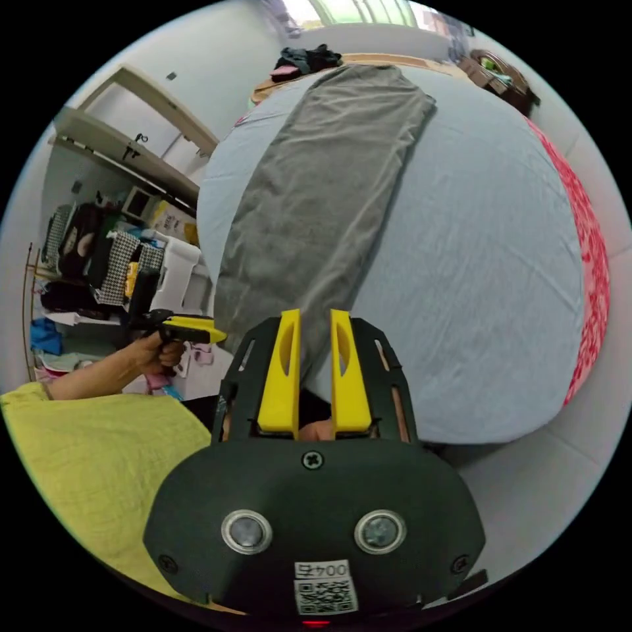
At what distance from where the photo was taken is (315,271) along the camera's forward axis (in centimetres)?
35.4

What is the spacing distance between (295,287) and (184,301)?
1.99 metres

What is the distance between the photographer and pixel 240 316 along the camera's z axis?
1.281ft

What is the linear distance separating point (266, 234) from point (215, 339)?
26.8 cm

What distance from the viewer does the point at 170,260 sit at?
53.04 inches

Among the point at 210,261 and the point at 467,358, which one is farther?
the point at 210,261

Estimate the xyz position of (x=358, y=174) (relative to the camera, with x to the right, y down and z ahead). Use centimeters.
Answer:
(9.5, -33.5, 33.8)

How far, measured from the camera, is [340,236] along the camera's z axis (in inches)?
13.65

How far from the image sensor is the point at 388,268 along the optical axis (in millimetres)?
322

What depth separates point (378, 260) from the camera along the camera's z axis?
0.33 metres

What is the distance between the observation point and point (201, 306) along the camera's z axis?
6.731 feet

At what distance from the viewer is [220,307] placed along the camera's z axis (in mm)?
406

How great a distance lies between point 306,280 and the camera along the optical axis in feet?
1.17

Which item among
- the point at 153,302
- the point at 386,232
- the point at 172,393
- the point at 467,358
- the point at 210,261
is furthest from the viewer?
the point at 172,393

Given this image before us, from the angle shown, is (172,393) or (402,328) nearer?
(402,328)

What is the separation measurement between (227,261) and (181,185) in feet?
6.93

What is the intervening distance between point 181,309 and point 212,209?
5.436 feet

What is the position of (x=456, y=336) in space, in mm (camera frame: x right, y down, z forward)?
(255, 32, 276)

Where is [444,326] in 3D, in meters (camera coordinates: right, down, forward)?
(0.230, 0.014, 0.285)

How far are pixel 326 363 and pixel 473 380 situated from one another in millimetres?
292

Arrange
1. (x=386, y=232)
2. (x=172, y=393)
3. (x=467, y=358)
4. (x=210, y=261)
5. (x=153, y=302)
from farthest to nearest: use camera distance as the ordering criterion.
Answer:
(x=172, y=393) → (x=153, y=302) → (x=210, y=261) → (x=386, y=232) → (x=467, y=358)

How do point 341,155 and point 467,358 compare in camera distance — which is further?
point 341,155

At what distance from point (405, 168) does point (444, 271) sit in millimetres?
277
